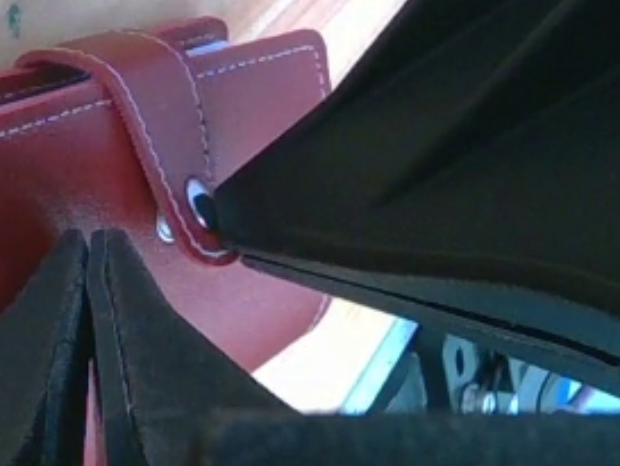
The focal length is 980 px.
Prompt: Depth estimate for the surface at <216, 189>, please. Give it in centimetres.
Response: 16.9 centimetres

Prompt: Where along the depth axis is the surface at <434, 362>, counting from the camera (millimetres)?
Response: 352 millimetres

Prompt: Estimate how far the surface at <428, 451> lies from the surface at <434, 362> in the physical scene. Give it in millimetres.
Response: 319 millimetres

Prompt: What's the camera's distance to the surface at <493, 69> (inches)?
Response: 5.6 inches

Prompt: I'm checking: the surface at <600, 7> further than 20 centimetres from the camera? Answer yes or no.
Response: no

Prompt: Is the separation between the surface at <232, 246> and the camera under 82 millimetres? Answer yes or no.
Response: no

